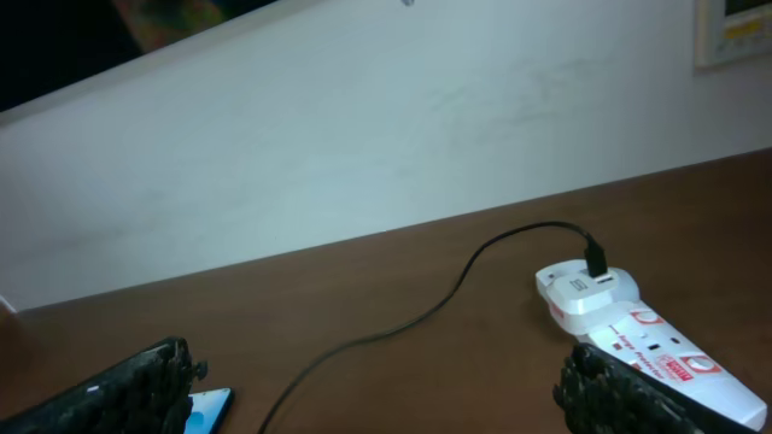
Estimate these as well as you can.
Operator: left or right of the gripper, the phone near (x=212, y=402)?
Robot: Left
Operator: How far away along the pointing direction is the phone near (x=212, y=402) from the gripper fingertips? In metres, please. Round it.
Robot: 0.23 m
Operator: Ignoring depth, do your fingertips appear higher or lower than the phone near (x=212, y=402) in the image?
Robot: Higher
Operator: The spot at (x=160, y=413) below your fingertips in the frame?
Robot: Yes
